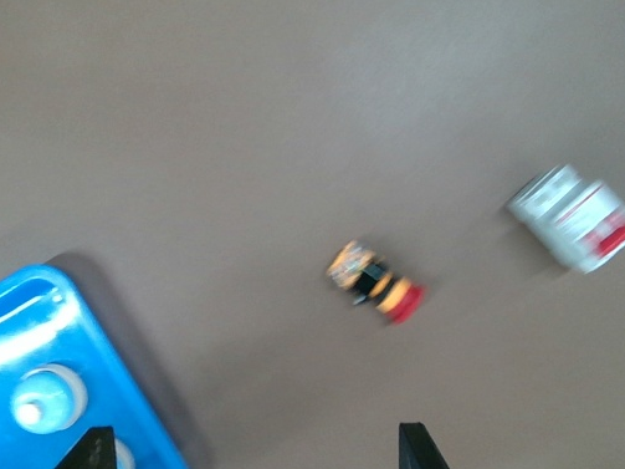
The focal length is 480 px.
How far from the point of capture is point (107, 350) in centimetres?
41.4

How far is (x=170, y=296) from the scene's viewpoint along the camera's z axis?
0.44 meters

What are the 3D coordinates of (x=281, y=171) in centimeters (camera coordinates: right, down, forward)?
(-2.8, -5.5, 42.5)

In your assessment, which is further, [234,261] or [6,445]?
[6,445]

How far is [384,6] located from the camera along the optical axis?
408 millimetres

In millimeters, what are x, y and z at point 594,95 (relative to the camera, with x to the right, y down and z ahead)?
(230, -113, 408)

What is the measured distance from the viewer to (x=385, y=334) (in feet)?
1.43

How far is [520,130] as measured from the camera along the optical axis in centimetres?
41.3

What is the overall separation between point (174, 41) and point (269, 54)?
0.08 meters

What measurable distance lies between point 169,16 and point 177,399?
349mm

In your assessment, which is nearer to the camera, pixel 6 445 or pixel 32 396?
pixel 32 396

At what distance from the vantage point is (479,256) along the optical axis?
425mm

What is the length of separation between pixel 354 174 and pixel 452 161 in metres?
0.08

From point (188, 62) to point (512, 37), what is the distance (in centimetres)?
27.2

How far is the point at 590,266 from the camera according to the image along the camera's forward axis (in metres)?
0.37

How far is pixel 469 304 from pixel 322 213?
152 millimetres

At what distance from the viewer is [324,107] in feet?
1.37

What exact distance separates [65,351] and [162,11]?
1.072 ft

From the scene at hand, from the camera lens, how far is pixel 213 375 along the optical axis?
446 mm

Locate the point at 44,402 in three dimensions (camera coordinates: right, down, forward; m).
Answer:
(-0.248, 0.155, 0.422)
